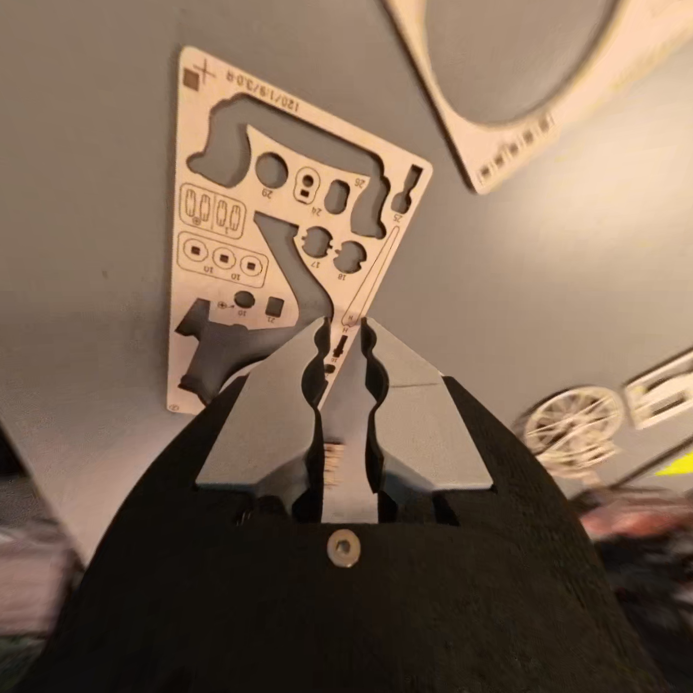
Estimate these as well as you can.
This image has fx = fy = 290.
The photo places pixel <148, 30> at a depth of 8 cm.
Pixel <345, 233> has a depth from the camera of 12 cm.
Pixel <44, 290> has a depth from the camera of 12 cm.
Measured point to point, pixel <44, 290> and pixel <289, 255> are 11 cm apart.
